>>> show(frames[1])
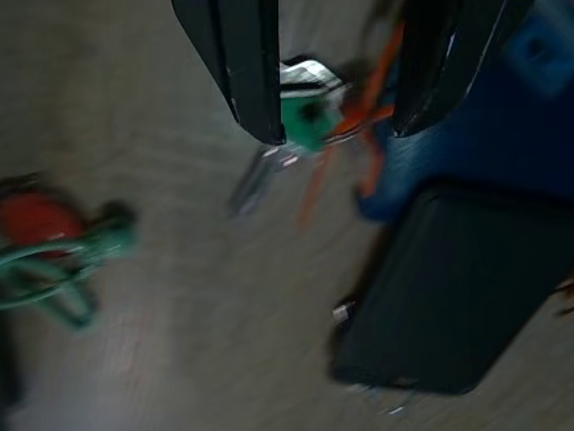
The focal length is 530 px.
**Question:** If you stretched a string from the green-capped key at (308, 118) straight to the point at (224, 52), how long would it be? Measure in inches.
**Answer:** Looks like 2.9 inches.

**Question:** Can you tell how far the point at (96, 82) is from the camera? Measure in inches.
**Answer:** 5.6 inches, roughly.

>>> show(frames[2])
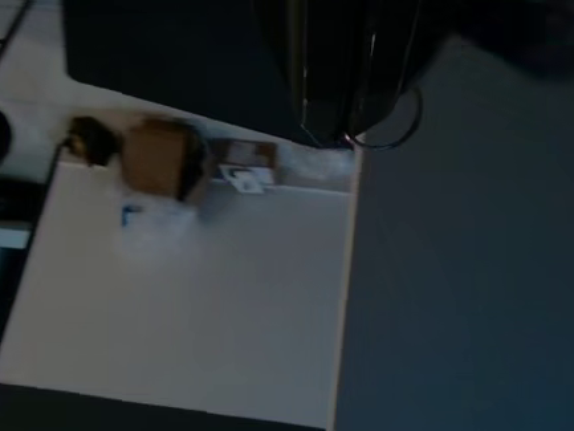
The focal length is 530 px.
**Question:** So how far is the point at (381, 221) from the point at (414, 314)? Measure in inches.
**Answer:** roughly 2.2 inches

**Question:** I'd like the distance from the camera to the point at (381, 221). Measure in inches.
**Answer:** It's about 12.5 inches away.

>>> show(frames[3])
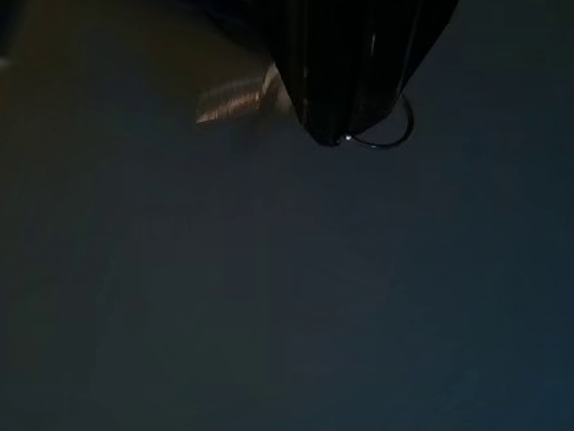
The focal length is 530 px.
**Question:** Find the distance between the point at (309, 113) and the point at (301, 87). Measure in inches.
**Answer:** Somewhere around 0.3 inches.

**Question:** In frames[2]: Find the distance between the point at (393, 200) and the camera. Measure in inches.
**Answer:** The camera is 12.6 inches from the point at (393, 200).

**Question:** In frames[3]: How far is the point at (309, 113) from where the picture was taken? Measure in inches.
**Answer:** Maybe 3.7 inches.

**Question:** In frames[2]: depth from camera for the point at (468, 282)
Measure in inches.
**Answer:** Depth: 11.8 inches.

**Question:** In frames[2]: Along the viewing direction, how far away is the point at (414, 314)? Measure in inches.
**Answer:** Its depth is about 11.7 inches.

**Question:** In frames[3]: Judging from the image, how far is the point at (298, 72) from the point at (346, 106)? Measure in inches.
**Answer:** About 0.4 inches, straight-line.

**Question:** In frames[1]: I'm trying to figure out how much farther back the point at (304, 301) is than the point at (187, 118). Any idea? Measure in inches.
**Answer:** I'd say 1.8 inches.

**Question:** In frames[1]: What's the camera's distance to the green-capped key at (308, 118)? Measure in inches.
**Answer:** It's 6.0 inches away.

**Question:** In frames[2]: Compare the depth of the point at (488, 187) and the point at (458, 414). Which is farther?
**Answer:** That's the point at (488, 187).

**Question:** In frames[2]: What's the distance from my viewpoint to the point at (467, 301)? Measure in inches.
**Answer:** It's roughly 11.7 inches from the lens.

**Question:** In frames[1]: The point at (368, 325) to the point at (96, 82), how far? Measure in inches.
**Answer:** They're about 4.9 inches apart.

